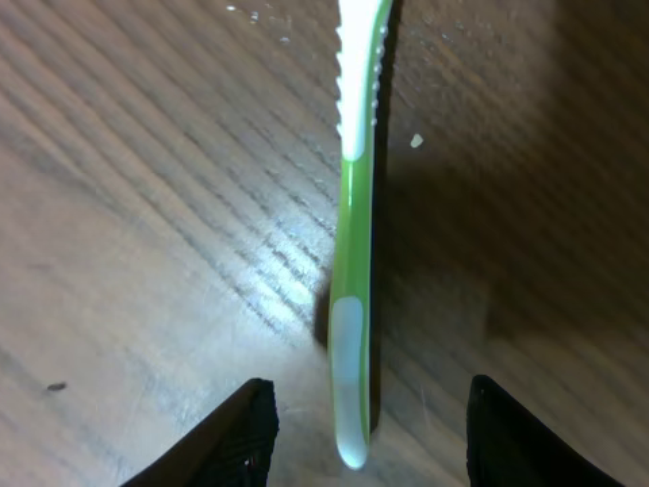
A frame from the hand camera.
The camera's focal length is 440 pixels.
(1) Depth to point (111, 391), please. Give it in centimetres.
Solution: Roughly 13.8 centimetres.
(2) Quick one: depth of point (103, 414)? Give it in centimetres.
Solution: 14.1 centimetres.
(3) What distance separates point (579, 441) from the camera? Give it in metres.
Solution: About 0.110 metres.
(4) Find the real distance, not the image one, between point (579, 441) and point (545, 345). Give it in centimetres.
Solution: About 3.0 centimetres, straight-line.
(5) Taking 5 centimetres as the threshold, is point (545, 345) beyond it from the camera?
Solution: yes
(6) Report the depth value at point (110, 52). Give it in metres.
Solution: The camera is 0.113 metres from point (110, 52).
